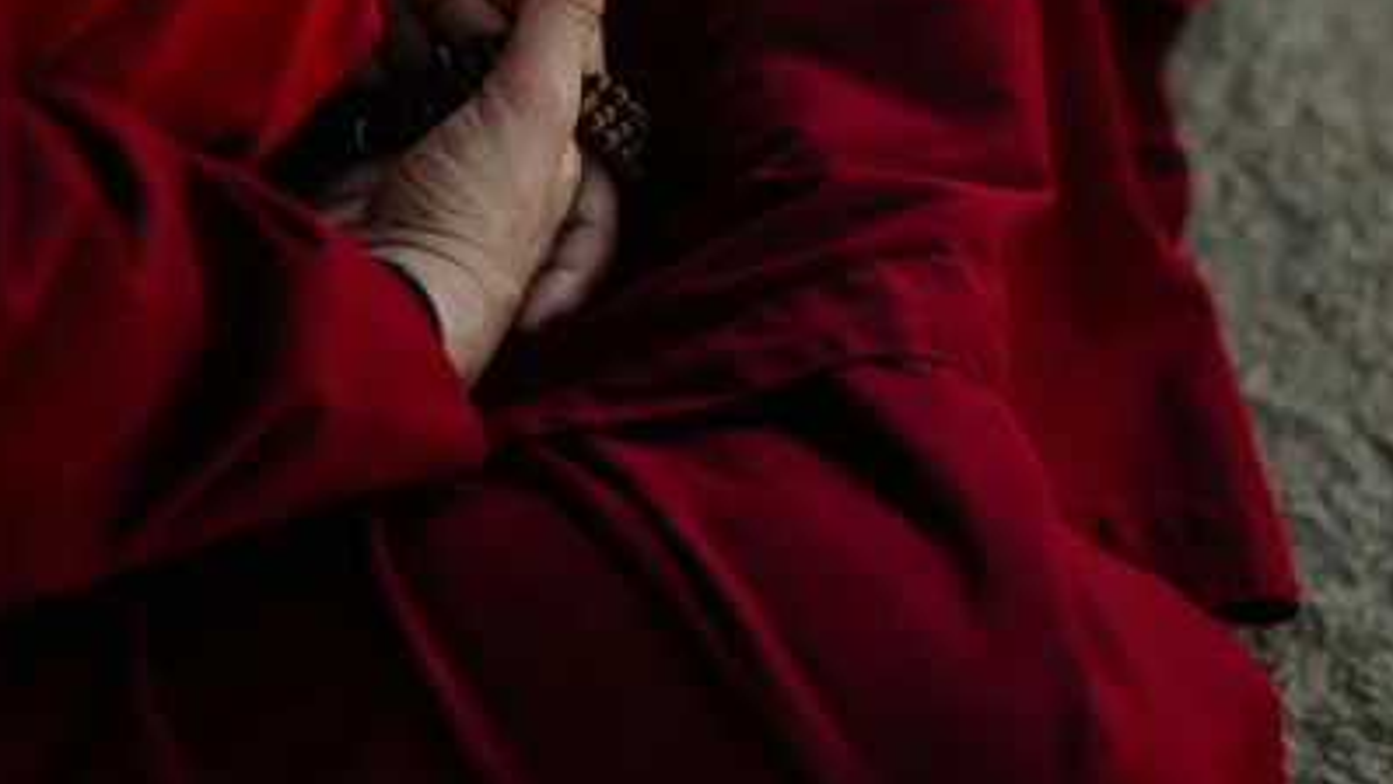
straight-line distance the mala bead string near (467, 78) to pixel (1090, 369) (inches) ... 10
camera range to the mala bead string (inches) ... 42
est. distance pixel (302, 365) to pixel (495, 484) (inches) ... 3
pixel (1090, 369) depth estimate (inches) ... 46
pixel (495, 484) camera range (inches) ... 37
